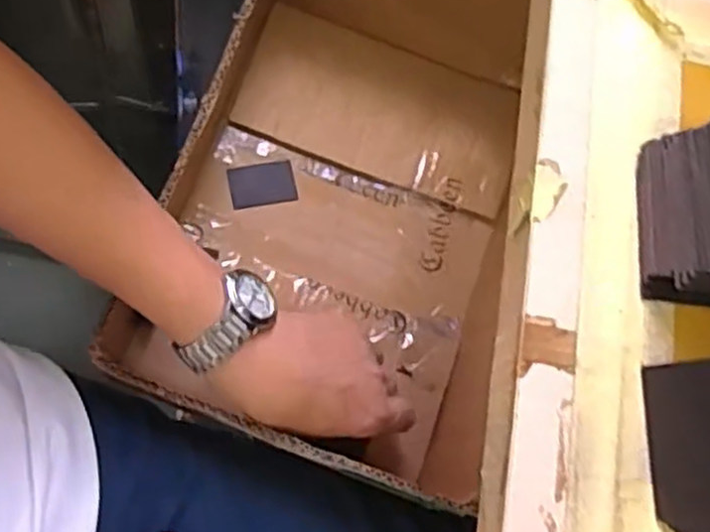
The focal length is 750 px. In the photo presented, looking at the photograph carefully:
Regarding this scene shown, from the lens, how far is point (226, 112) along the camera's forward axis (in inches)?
24.53

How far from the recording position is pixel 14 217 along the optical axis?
379mm

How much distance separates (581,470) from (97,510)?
27.7 centimetres

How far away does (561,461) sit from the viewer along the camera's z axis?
0.971ft

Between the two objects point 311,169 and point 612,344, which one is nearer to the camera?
point 612,344

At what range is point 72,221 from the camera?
38.9 cm

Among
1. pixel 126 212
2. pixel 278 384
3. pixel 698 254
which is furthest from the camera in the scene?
pixel 278 384

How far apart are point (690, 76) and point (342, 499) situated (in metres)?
0.334

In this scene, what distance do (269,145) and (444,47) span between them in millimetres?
166

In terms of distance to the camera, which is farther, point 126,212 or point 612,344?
point 126,212

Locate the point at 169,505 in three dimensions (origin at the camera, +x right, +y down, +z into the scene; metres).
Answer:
(-0.116, 0.147, 0.455)

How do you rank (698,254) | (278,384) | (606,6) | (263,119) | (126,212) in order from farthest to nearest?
(263,119) → (278,384) → (126,212) → (606,6) → (698,254)

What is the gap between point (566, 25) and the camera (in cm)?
34.6

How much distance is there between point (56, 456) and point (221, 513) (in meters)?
0.112

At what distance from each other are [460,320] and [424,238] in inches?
2.86

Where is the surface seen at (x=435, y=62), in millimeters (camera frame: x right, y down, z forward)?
(64, -174, 655)

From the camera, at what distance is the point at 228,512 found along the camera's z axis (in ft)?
1.565

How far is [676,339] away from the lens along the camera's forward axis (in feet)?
1.030

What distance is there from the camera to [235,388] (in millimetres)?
455

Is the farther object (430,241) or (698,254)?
(430,241)

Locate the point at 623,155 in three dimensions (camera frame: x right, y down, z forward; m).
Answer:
(0.107, -0.046, 0.329)

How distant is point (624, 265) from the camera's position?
0.317 meters

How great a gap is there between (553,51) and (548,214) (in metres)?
0.076
